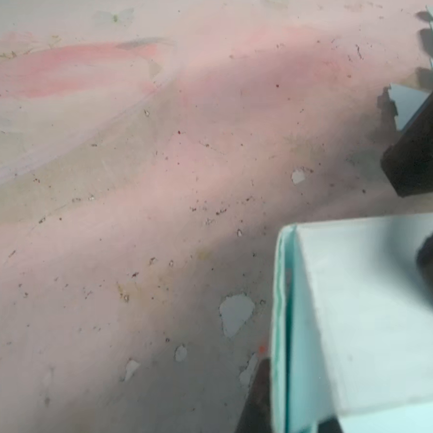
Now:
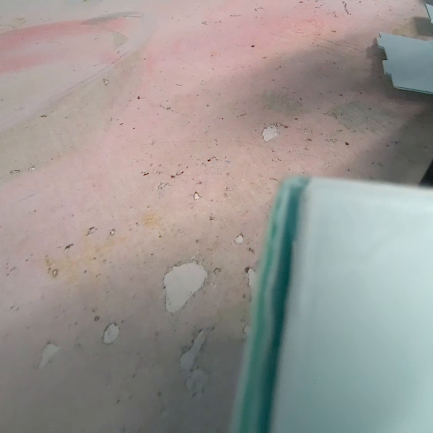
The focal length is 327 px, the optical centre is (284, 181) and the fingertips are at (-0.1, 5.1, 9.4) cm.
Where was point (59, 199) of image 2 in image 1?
[121, 229]
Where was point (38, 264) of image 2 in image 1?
[111, 290]
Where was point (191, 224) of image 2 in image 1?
[237, 259]
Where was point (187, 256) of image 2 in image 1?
[236, 288]
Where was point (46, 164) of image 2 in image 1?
[103, 195]
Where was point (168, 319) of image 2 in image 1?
[226, 342]
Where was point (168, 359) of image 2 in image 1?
[230, 376]
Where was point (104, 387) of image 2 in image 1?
[180, 397]
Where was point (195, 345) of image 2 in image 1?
[250, 366]
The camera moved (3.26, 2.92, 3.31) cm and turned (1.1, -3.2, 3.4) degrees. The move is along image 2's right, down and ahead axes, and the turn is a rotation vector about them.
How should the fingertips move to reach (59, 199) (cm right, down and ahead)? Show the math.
Same point in image 1: (121, 229)
Lens distortion: small
Corrected for the turn = (121, 229) rotated by (-1.1, 3.2, -3.4) degrees = (146, 243)
Parallax in x = 146 - 59 = 87 px
Pixels from centre = 146 - 284 = -138 px
Depth = (focal length · move right - pixels from centre · move ahead) / parallax = (327 · 3.26 - (-138) · 3.31) / 87 = (1066.02 - (-456.78)) / 87 = 1522.8 / 87 = 17.5 cm
Right of the camera ≈ -12.0 cm
Down from the camera ≈ 0.8 cm
Offset = (right, down, depth) - fingertips = (-12.0, 0.8, 17.5) - (-0.1, 5.1, 9.4) = (-11.9, -4.3, 8.1) cm
Between the fingers? no
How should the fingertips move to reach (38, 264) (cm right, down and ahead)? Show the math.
Same point in image 1: (111, 290)
Lens distortion: small
Corrected for the turn = (111, 290) rotated by (-1.1, 3.2, -3.4) degrees = (139, 303)
Parallax in x = 139 - 38 = 101 px
Pixels from centre = 139 - 284 = -145 px
Depth = (focal length · move right - pixels from centre · move ahead) / parallax = (327 · 3.26 - (-145) · 3.31) / 101 = (1066.02 - (-479.95)) / 101 = 1545.97 / 101 = 15.3 cm
Right of the camera ≈ -11.5 cm
Down from the camera ≈ 3.6 cm
Offset = (right, down, depth) - fingertips = (-11.5, 3.6, 15.3) - (-0.1, 5.1, 9.4) = (-11.4, -1.5, 5.9) cm
Between the fingers? no
